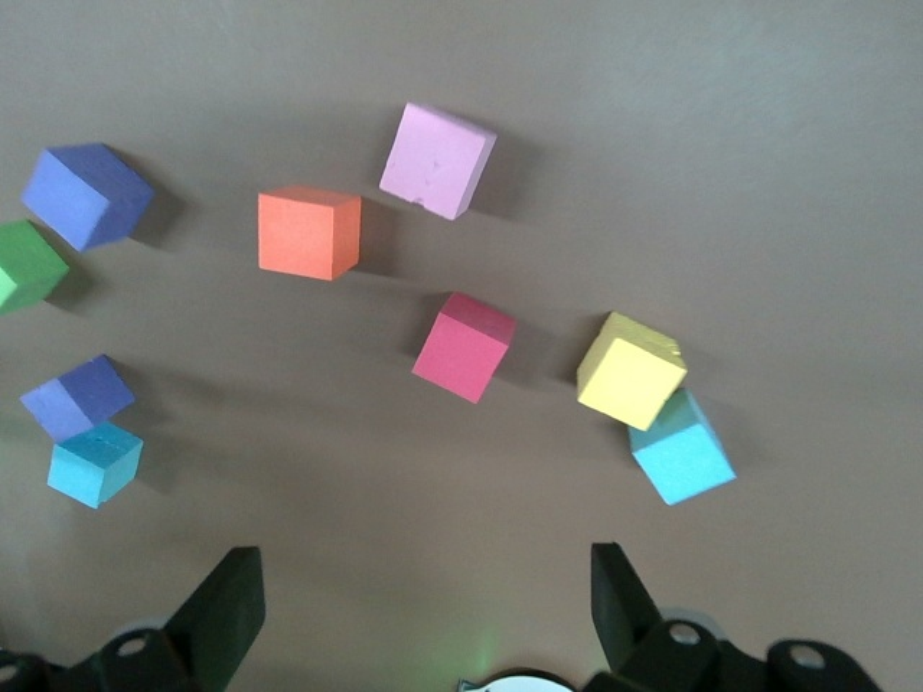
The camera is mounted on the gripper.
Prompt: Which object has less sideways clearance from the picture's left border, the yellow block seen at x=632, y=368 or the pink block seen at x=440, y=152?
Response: the pink block

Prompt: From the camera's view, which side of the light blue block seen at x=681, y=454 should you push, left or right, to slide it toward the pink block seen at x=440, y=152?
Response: right

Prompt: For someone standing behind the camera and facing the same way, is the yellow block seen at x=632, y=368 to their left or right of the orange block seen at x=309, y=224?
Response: right

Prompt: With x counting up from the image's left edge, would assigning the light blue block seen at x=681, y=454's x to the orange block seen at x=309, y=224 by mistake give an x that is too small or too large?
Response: too large

